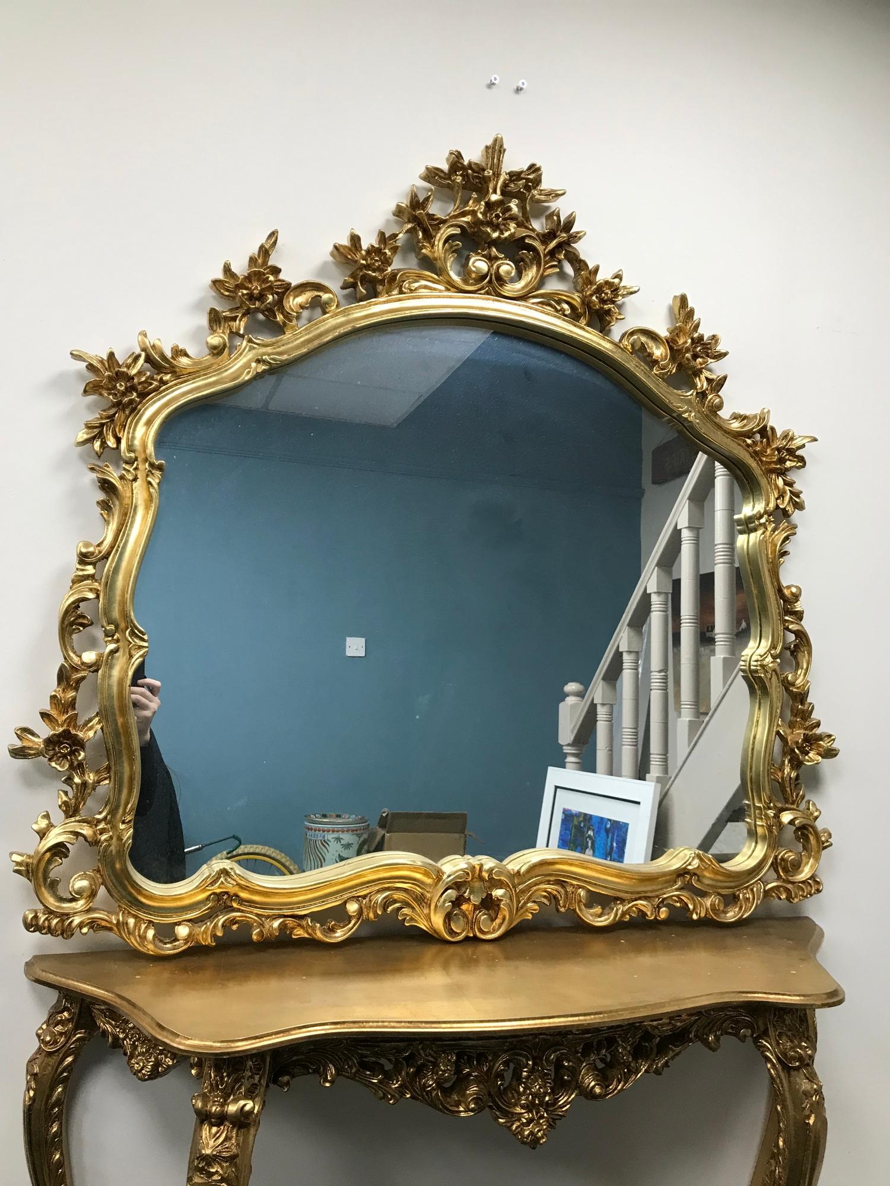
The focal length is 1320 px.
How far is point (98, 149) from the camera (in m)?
1.90
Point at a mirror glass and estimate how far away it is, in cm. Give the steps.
Location: (434, 617)
Edge pixels: (145, 626), (743, 598)
Apparent size = √((743 - 145)² + (626 - 598)²) = 599 px
Actual size ≈ 88.2 cm
Depth = focal length × actual size / apparent size = 1320 × 88.2 / 599 = 194.4 cm
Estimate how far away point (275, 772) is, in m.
1.85
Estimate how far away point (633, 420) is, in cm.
208.2
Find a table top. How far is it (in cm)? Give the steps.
Location: (446, 983)
Edge pixels: (31, 977), (826, 971)
Apparent size = √((826 - 31)² + (977 - 971)²) = 795 px
Actual size ≈ 103.2 cm
Depth = focal length × actual size / apparent size = 1320 × 103.2 / 795 = 171.4 cm
